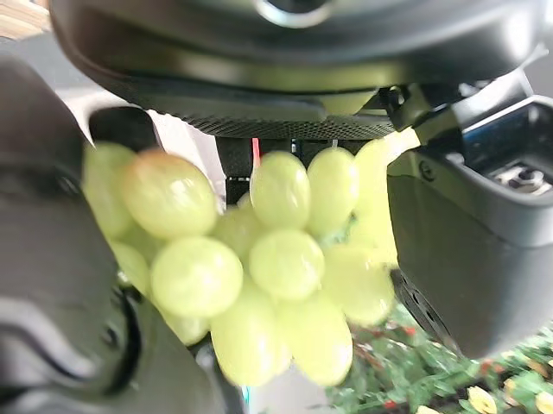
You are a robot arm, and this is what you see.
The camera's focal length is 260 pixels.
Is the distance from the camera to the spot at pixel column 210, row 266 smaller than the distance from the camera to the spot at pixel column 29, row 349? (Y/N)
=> N
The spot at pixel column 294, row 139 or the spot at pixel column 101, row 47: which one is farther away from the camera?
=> the spot at pixel column 294, row 139
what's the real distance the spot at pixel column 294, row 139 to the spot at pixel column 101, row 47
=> ~65 mm
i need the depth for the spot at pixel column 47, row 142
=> ~64 mm
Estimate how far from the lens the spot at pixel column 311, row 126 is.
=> ~84 mm
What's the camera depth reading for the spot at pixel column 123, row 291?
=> ~72 mm
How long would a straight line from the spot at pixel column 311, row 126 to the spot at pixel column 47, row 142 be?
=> ~70 mm
